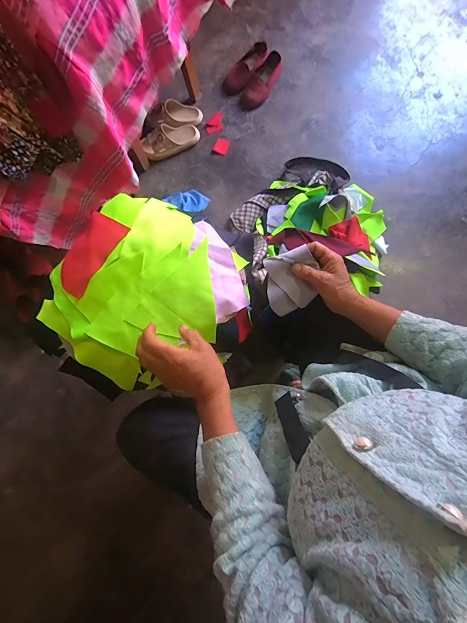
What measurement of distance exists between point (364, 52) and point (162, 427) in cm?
152.3

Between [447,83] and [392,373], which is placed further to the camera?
[447,83]

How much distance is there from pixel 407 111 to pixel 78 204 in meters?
1.196

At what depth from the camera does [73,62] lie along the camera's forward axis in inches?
23.27

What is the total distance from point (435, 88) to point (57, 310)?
1496 mm

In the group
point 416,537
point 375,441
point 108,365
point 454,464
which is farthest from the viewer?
point 108,365

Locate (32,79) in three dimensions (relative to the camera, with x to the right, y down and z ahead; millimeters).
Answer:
(-400, -460, 592)

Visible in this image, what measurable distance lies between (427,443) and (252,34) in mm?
1563

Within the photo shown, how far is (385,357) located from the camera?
45.3 centimetres

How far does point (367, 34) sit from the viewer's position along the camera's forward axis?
118.7 centimetres

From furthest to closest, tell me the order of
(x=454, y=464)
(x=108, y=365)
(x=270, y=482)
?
(x=108, y=365)
(x=270, y=482)
(x=454, y=464)

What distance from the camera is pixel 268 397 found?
52.1 cm

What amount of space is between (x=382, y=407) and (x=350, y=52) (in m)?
1.449

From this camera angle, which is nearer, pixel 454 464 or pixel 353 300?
pixel 454 464

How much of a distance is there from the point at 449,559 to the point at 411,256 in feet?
3.156

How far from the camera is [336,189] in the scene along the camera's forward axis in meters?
0.946

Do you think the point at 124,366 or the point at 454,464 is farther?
the point at 124,366

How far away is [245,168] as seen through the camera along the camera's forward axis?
107.9cm

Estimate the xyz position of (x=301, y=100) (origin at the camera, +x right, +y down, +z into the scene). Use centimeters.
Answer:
(25.6, -79.5, 112.5)

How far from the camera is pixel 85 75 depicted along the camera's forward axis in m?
0.617

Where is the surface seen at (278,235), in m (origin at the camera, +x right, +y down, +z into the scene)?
(0.136, -0.231, 0.902)

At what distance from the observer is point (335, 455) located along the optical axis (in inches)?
11.47

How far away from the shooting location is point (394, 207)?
3.310 ft
